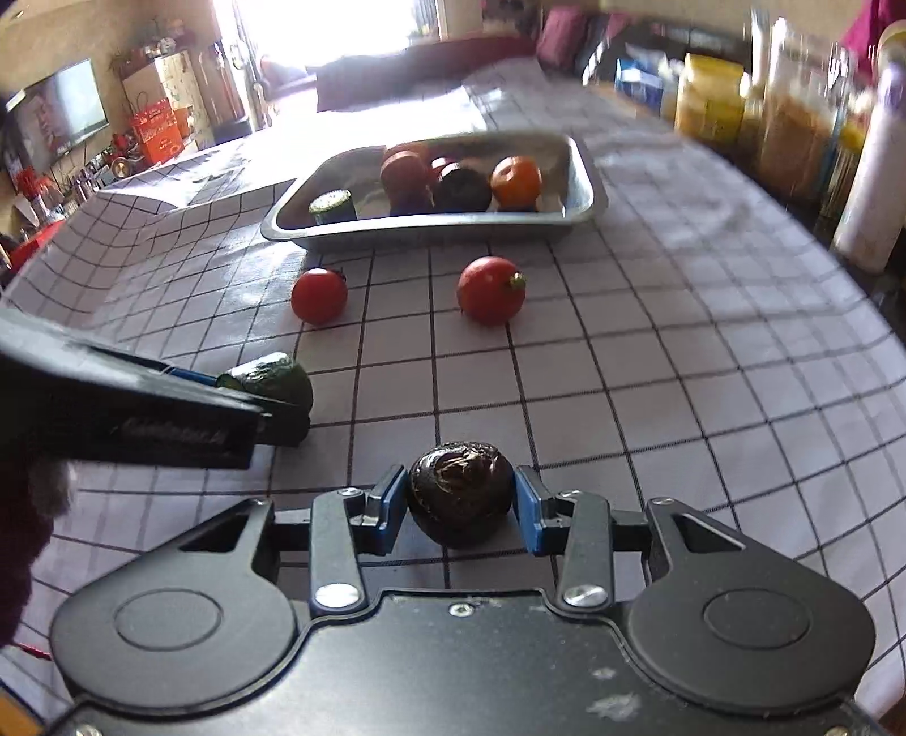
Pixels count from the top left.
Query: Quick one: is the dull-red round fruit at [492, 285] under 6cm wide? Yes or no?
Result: yes
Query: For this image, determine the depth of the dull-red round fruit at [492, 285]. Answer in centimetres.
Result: 20.6
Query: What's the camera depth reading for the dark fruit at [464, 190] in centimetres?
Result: 29.1
